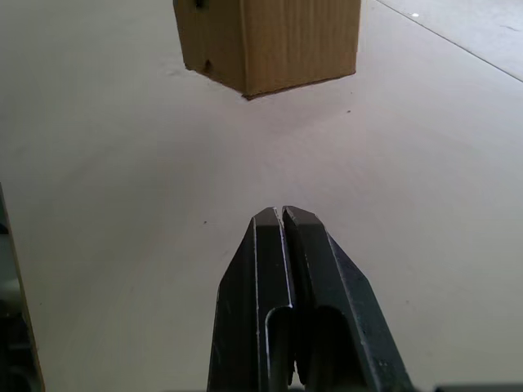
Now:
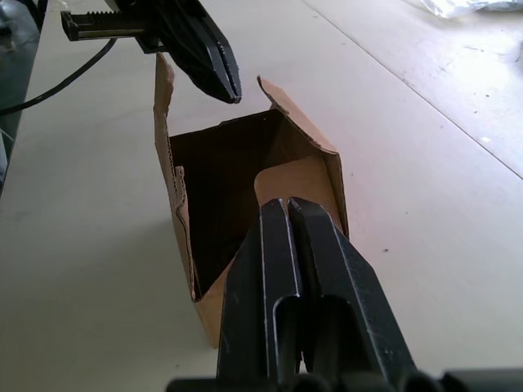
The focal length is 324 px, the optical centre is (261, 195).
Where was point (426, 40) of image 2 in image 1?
out of view
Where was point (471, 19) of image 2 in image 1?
out of view
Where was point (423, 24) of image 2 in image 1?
out of view
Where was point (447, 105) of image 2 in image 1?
out of view
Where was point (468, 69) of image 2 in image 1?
out of view
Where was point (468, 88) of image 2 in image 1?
out of view
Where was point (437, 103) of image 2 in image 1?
out of view
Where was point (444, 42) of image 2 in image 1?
out of view
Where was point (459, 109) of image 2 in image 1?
out of view
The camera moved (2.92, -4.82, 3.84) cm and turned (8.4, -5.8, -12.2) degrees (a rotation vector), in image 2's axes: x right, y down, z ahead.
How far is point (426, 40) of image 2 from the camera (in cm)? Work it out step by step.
In image 1: out of view, so can't triangulate
Estimated depth: about 39.3 cm
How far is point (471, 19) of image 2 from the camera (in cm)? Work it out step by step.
In image 1: out of view, so can't triangulate
Estimated depth: about 42.4 cm
